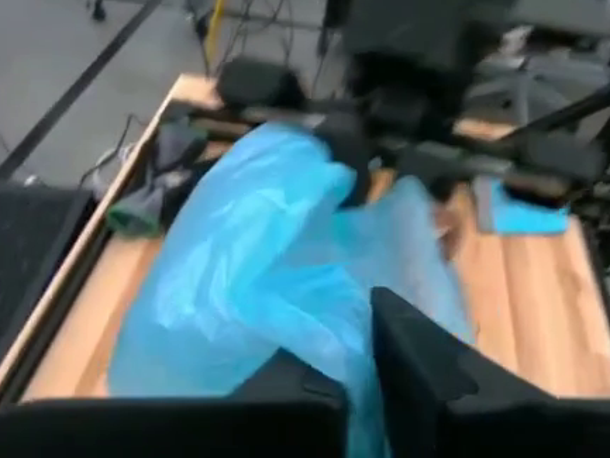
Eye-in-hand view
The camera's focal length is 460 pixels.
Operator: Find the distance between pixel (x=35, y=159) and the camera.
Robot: 184 centimeters
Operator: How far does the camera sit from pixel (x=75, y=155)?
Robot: 187 centimeters
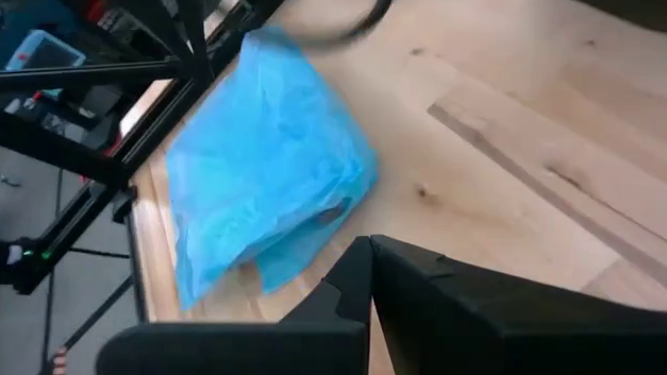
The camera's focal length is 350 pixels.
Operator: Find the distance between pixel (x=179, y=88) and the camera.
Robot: 53 centimeters
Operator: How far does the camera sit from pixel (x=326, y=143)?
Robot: 29 centimeters
